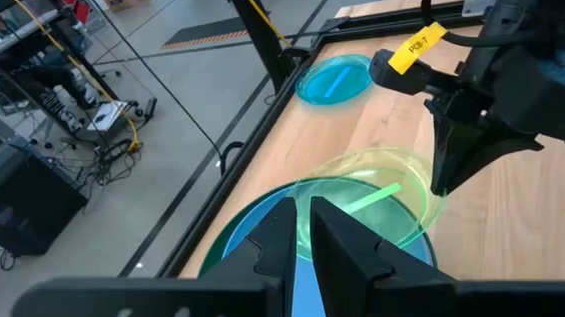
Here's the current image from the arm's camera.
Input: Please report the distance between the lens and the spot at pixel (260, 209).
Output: Depth: 381 millimetres.
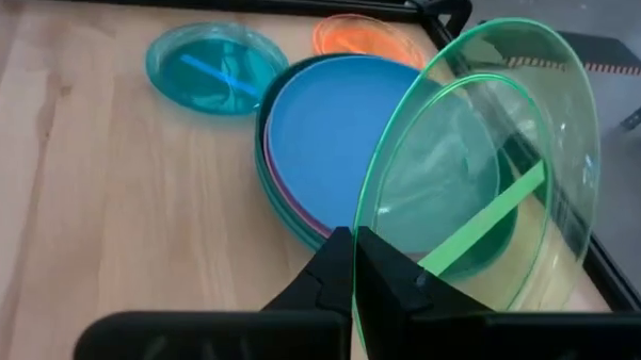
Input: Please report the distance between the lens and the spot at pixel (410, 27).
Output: Depth: 540 millimetres.
